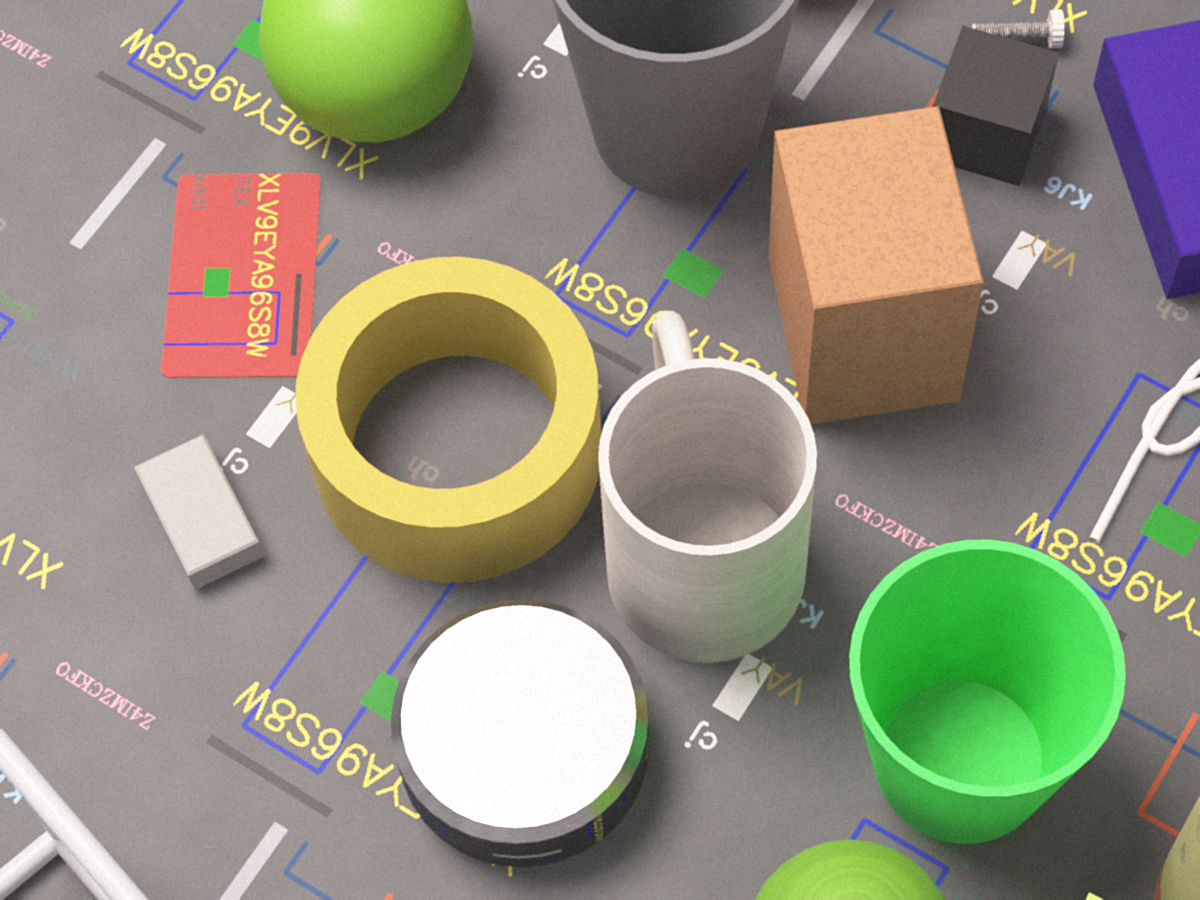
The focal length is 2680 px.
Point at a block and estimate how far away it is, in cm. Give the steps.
Location: (994, 102)
Opposite edges: (970, 171), (1009, 39)
Span in the image = sqrt((1009 - 970)**2 + (171 - 39)**2) = 138 px
Physical span ~ 5.1 cm
Depth = focal length * physical span / span in the image = 2680 * 5.1 / 138 = 99.0 cm
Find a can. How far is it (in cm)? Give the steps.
Location: (521, 732)
Opposite edges: (490, 604), (554, 862)
Span in the image = sqrt((554 - 490)**2 + (862 - 604)**2) = 266 px
Physical span ~ 8.8 cm
Depth = focal length * physical span / span in the image = 2680 * 8.8 / 266 = 88.7 cm
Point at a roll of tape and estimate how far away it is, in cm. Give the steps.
Location: (422, 331)
Opposite edges: (437, 258), (460, 581)
Span in the image = sqrt((460 - 437)**2 + (581 - 258)**2) = 324 px
Physical span ~ 11.3 cm
Depth = focal length * physical span / span in the image = 2680 * 11.3 / 324 = 93.5 cm
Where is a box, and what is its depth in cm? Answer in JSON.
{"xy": [872, 264], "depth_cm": 88.8}
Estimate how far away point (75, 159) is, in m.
1.02
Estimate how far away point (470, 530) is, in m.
0.90
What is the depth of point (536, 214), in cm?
100.3
